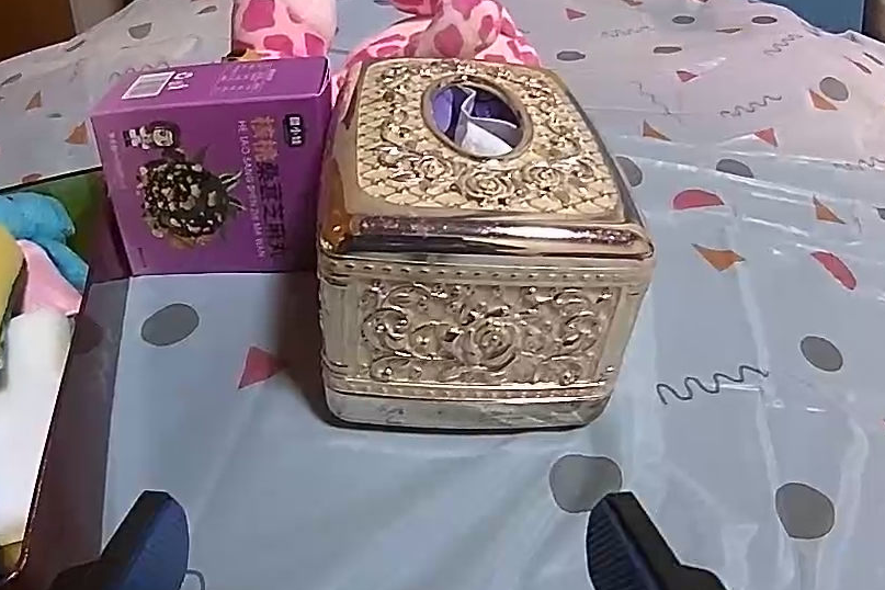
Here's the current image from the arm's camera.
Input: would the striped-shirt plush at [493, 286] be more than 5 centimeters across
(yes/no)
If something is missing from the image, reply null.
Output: null
Input: Locate the pink spotted plush and estimate the distance from the camera (centimeters). If something is missing from the image, reply null.
Output: [444, 11], 34.1 centimeters
Input: Where in the image do you see a purple box, and how far from the camera (in centimeters)? If something is missing from the image, reply null.
Output: [210, 177], 32.6 centimeters
Input: Do you have the ornate gold tissue box in sight? (yes/no)
Output: Yes.
